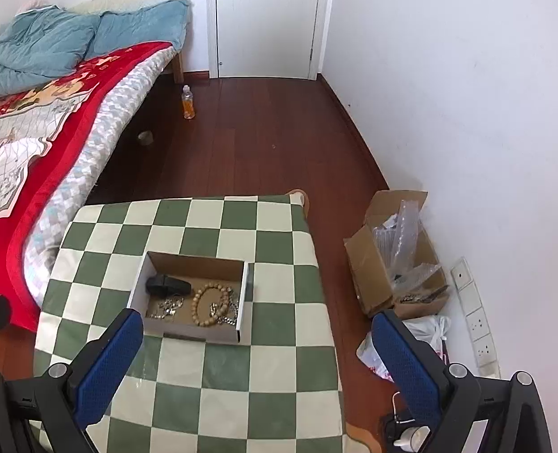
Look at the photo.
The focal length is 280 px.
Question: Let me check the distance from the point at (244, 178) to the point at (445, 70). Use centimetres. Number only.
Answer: 105.2

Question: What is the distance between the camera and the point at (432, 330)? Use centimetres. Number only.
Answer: 71.6

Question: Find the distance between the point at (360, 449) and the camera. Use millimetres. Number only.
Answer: 357

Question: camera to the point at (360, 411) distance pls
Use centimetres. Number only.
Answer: 74.0

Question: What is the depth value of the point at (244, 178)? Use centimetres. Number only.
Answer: 136.7

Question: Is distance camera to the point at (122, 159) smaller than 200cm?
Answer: Yes

